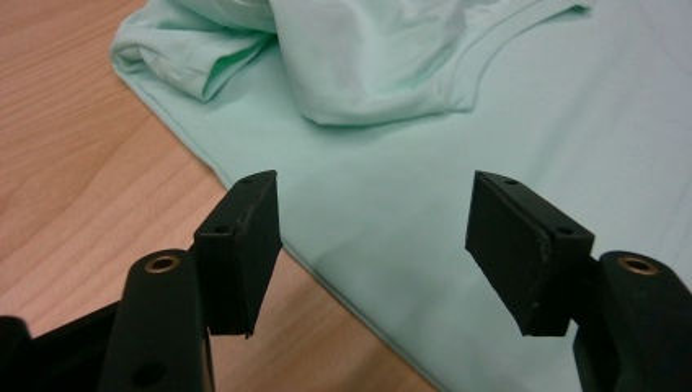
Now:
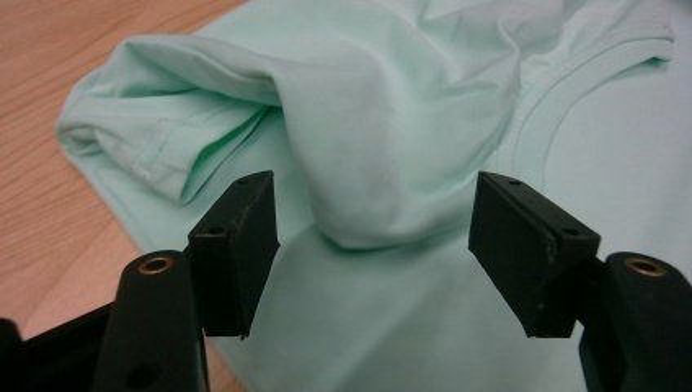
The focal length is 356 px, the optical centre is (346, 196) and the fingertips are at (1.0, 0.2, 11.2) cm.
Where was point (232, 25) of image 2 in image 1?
out of view
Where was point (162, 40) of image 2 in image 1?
out of view
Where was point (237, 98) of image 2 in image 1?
[243, 29]
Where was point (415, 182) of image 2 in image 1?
[376, 87]
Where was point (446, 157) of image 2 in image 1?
[400, 69]
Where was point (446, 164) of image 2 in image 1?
[399, 74]
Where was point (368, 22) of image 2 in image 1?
out of view
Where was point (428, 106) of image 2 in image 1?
[388, 38]
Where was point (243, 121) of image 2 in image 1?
[249, 46]
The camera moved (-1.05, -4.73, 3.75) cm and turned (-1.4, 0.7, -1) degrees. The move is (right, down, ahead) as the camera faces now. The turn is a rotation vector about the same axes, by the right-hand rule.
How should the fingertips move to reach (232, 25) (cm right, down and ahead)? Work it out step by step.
Match in image 1: out of view, so can't triangulate
Depth ≈ 16.0 cm
Right of the camera = (x − centre x) × depth / focal length = (232 − 346) × 16.0 / 356 = -5.1 cm
Down from the camera = (y − centre y) × depth / focal length = (25 − 196) × 16.0 / 356 = -7.7 cm
From the fingertips = (right, down, depth) − fingertips = (-5.1, -7.7, 16.0) − (1.0, 0.2, 11.2) = (-6.1, -7.9, 4.8) cm
Between the fingers? no
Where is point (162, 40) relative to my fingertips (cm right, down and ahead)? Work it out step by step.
Match in image 1: out of view, so can't triangulate
Depth ≈ 11.9 cm
Right of the camera = (x − centre x) × depth / focal length = (162 − 346) × 11.9 / 356 = -6.2 cm
Down from the camera = (y − centre y) × depth / focal length = (40 − 196) × 11.9 / 356 = -5.2 cm
From the fingertips = (right, down, depth) − fingertips = (-6.2, -5.2, 11.9) − (1.0, 0.2, 11.2) = (-7.2, -5.4, 0.7) cm
Between the fingers? no
